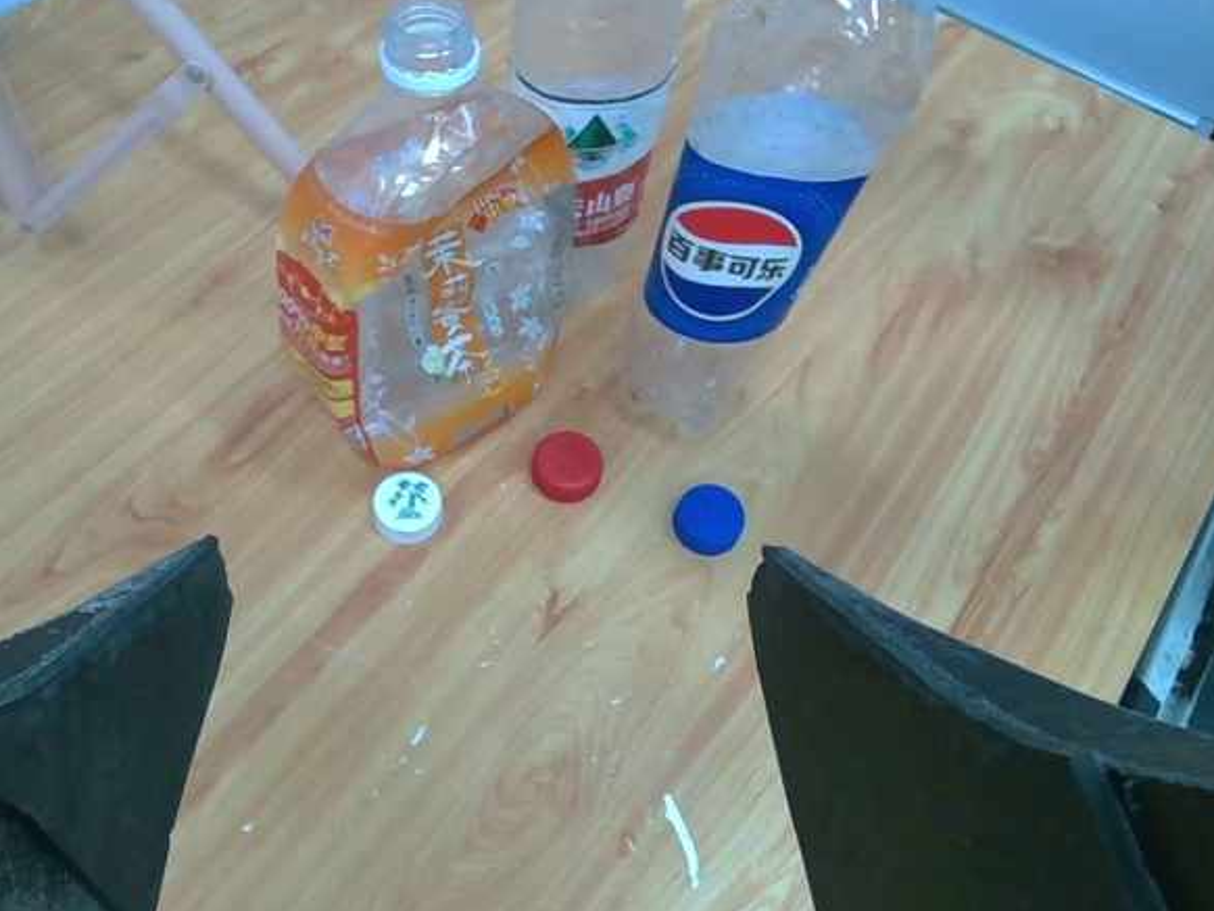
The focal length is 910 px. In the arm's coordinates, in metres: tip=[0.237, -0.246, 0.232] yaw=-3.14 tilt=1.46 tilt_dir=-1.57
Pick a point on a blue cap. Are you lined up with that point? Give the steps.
Blue cap: pixel (706, 513)
Going straight down, the gripper lands at: (480, 820)
Gap right in the image ≈ 0.096 m
Gap up in the image ≈ 0.124 m
Image right, in the arm's axes = (cos(yaw), sin(yaw)) = (cos(-3.14), sin(-3.14)) = (-1.000, -0.002)
Image up, in the arm's axes = (-sin(yaw), cos(yaw)) = (0.002, -1.000)
Move = gap right × image right + gap up × image up = 0.096 × (-1.000, -0.002) + 0.124 × (0.002, -1.000) = (-0.096, -0.124) m
New position = tip + move = (0.237, -0.246) + (-0.096, -0.124) = (0.141, -0.370) m
Length of the move = √((-0.096)² + (-0.124)²) = 0.157 m
Lined up (within 0.02 m)? 0.157 ≥ 0.02, so no
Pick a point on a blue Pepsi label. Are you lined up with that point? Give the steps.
Blue Pepsi label: pixel (749, 226)
Going straight down, the gripper lands at: (480, 820)
Gap right in the image ≈ 0.085 m
Gap up in the image ≈ 0.158 m
Image right, in the arm's axes = (cos(yaw), sin(yaw)) = (cos(-3.14), sin(-3.14)) = (-1.000, -0.002)
Image up, in the arm's axes = (-sin(yaw), cos(yaw)) = (0.002, -1.000)
Move = gap right × image right + gap up × image up = 0.085 × (-1.000, -0.002) + 0.158 × (0.002, -1.000) = (-0.085, -0.158) m
New position = tip + move = (0.237, -0.246) + (-0.085, -0.158) = (0.152, -0.404) m
Length of the move = √((-0.085)² + (-0.158)²) = 0.179 m
Lined up (within 0.02 m)? 0.179 ≥ 0.02, so no
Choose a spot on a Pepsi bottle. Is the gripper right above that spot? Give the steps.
Pepsi bottle: pixel (822, 34)
Going straight down, the gripper lands at: (480, 820)
Gap right in the image ≈ 0.094 m
Gap up in the image ≈ 0.175 m
Image right, in the arm's axes = (cos(yaw), sin(yaw)) = (cos(-3.14), sin(-3.14)) = (-1.000, -0.002)
Image up, in the arm's axes = (-sin(yaw), cos(yaw)) = (0.002, -1.000)
Move = gap right × image right + gap up × image up = 0.094 × (-1.000, -0.002) + 0.175 × (0.002, -1.000) = (-0.094, -0.175) m
New position = tip + move = (0.237, -0.246) + (-0.094, -0.175) = (0.143, -0.421) m
Length of the move = √((-0.094)² + (-0.175)²) = 0.199 m
Lined up (within 0.02 m)? 0.199 ≥ 0.02, so no
